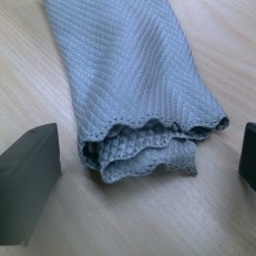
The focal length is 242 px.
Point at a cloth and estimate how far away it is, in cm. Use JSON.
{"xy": [137, 84], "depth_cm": 9.8}
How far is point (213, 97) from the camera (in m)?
0.12
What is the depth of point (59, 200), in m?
0.10
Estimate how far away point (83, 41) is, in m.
0.13
